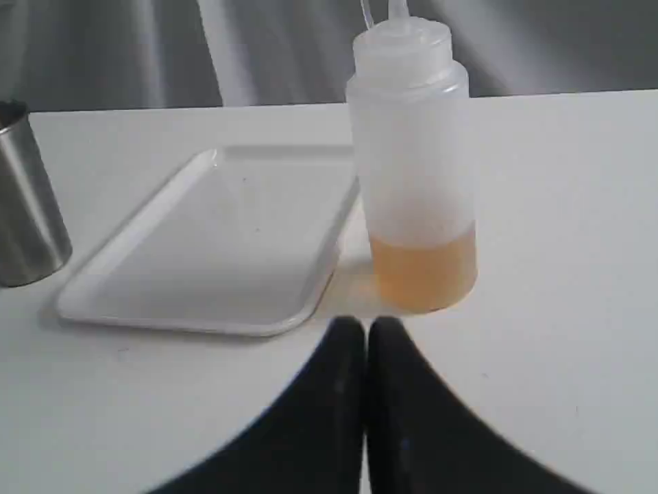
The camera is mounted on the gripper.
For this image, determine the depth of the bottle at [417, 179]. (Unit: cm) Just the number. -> 34
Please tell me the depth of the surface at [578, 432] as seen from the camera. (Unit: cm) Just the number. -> 31
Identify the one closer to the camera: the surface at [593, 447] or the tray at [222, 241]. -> surface at [593, 447]
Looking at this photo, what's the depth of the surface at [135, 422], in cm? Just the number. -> 36
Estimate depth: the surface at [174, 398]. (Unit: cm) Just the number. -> 37
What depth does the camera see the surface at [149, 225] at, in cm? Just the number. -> 54
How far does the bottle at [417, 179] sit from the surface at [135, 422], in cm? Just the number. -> 21
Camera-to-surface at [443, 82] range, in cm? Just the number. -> 32
